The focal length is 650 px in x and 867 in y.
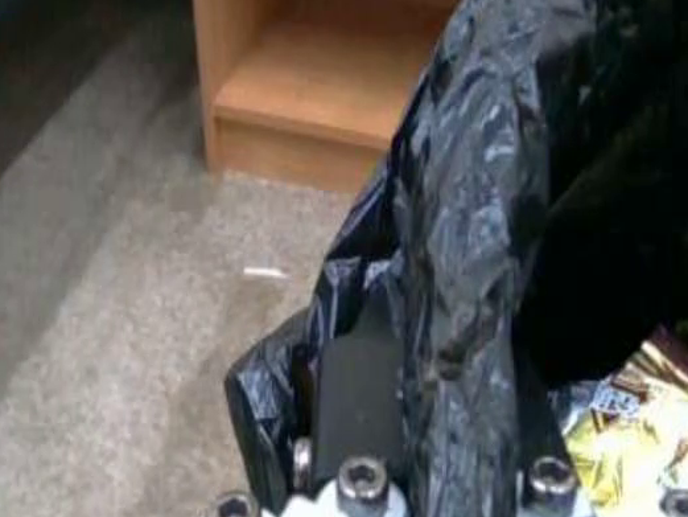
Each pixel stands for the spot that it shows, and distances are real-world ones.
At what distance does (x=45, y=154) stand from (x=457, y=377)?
30.54 inches

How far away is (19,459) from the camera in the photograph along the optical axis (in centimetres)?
50.4

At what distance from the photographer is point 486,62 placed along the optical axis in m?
0.117

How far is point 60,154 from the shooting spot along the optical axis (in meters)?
0.772

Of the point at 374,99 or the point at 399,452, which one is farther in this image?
the point at 374,99

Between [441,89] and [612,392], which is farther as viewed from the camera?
[612,392]

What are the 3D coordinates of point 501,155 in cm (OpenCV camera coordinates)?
(2.6, -1.3, 10.9)

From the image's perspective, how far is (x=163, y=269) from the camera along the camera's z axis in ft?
2.139

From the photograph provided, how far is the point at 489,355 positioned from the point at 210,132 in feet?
2.226

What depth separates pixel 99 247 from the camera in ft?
2.193

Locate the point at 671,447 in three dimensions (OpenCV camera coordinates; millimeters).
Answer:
(119, 52, 228)

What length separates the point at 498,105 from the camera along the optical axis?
0.113 meters

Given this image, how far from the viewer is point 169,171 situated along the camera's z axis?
2.498 ft

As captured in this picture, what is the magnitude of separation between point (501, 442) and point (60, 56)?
96.3 cm

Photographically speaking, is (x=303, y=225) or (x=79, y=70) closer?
(x=303, y=225)

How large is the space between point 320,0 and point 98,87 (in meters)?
0.312

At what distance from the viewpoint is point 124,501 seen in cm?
48.4
